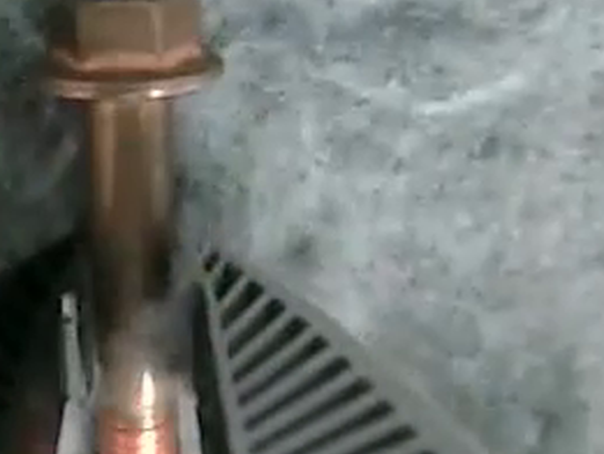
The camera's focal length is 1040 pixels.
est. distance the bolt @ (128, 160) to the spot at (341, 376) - 1.2 in
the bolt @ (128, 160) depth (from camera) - 4.1 in
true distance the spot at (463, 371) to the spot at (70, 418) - 1.8 in
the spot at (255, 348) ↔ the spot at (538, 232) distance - 1.5 in
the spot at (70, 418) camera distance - 4.6 in
